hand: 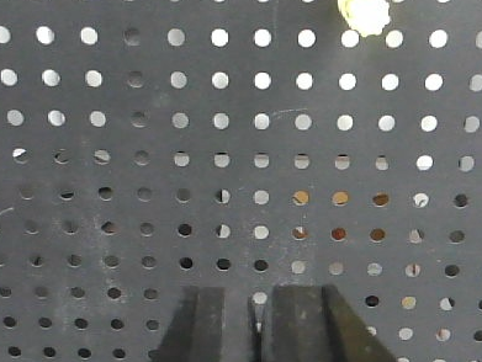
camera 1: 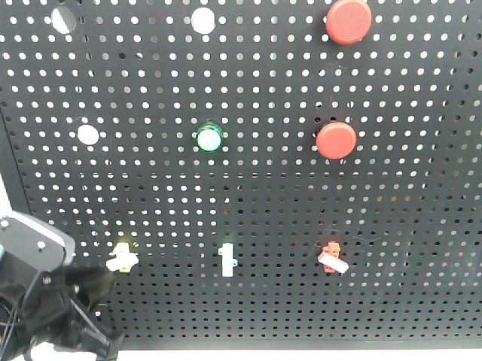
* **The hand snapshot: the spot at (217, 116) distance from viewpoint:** 243 mm.
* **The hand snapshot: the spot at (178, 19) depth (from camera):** 228 mm.
